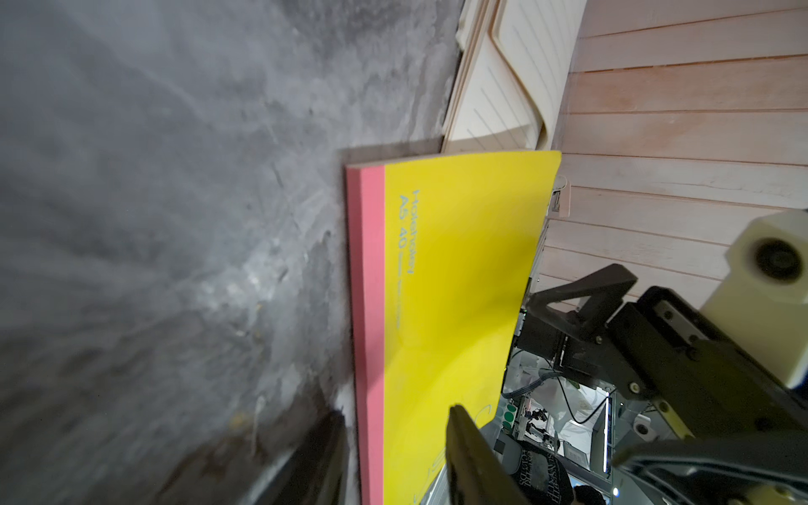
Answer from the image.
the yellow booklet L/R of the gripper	Right.
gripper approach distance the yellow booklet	3.3 cm.
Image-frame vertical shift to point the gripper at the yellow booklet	Up.
